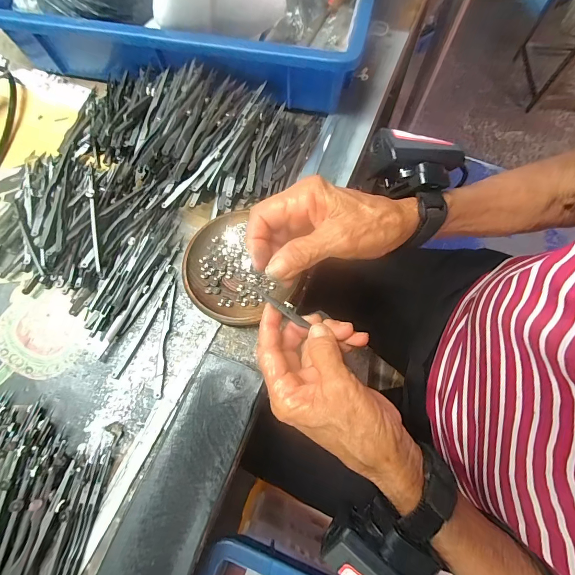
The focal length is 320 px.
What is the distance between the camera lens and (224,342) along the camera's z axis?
0.963 ft

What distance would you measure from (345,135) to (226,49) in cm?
15.1

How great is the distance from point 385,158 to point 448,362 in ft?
0.71

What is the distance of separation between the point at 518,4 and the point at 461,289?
5.896 ft

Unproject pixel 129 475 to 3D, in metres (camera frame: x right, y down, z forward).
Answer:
(-0.125, 0.149, 0.255)

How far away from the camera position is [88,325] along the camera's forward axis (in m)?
0.30

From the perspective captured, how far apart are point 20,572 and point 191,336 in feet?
0.64

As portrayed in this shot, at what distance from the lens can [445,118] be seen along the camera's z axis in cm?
123.0

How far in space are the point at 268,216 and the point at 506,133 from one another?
4.538 ft

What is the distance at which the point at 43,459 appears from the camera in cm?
24.6

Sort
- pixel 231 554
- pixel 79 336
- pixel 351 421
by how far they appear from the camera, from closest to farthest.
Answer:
pixel 351 421 → pixel 231 554 → pixel 79 336

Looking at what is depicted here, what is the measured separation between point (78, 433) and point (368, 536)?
0.24 meters

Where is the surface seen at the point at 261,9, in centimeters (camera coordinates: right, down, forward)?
(-2.7, -29.2, 33.7)

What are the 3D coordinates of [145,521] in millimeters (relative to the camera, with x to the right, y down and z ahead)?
(-104, 171, 234)

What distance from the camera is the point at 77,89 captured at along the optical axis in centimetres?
40.6

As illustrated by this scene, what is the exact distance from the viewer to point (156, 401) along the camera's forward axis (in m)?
0.28

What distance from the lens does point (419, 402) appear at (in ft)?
1.17

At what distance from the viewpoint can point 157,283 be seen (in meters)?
0.31

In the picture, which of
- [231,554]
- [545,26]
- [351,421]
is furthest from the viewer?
[545,26]

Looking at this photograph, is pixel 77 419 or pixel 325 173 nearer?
pixel 77 419

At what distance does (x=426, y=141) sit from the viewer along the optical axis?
0.24 metres

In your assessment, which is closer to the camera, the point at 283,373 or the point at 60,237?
the point at 283,373

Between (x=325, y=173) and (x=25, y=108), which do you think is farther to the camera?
(x=25, y=108)
